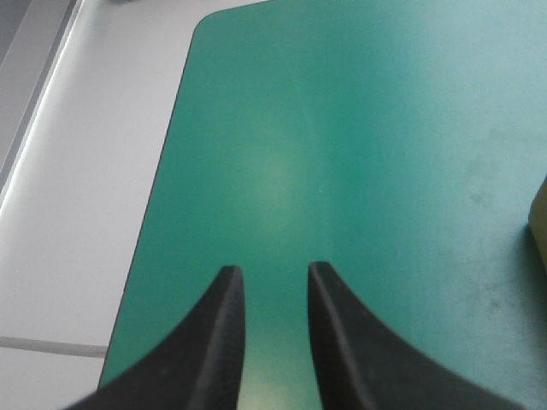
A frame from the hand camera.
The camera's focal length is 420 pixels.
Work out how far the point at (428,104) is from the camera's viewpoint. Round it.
Roughly 15 inches.

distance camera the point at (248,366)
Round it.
Maybe 13 inches.

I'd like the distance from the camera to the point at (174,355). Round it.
It's 3 inches away.

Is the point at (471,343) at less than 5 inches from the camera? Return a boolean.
false

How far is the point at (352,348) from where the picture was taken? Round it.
It's roughly 3 inches from the lens.

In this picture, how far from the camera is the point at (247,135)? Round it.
Maybe 18 inches.

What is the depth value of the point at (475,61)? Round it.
16 inches or so.

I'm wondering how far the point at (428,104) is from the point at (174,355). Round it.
Straight line: 15 inches.

